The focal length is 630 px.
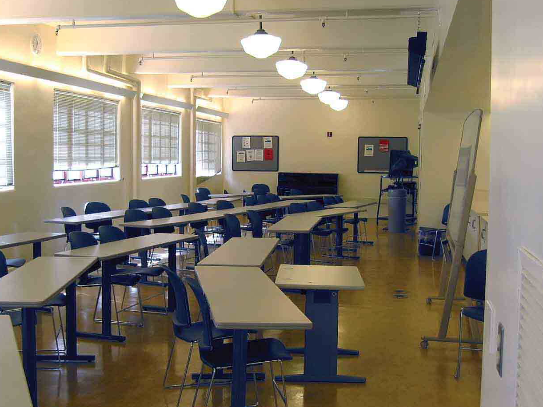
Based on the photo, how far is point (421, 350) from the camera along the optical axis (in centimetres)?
546

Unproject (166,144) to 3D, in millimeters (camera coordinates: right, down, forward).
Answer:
(-2363, -1334, 14182)

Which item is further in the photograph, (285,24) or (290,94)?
(290,94)

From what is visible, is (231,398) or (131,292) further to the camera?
(131,292)

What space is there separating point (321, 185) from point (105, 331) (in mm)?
12035

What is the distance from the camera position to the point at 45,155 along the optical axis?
920 cm

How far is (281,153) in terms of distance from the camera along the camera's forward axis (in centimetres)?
1770

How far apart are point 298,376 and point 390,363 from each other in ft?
2.91

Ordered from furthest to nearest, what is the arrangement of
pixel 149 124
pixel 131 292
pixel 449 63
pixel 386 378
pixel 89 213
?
pixel 149 124 → pixel 89 213 → pixel 131 292 → pixel 449 63 → pixel 386 378

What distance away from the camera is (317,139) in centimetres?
1750

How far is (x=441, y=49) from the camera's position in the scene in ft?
19.3

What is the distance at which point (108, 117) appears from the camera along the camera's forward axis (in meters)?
11.4

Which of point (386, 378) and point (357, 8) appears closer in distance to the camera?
point (386, 378)

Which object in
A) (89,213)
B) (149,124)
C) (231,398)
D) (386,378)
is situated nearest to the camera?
(231,398)

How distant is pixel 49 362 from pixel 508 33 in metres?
4.29

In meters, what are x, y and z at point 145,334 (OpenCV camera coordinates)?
(-1.17, 1.22, 5.79)

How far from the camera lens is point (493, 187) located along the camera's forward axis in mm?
2103

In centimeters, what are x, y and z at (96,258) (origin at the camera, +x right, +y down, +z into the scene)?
(-146, 46, 518)

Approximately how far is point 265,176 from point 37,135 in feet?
31.0

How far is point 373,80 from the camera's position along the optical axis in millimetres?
13885

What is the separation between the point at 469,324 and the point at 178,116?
393 inches

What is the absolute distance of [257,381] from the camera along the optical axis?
463 centimetres

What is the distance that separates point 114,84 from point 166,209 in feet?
11.2
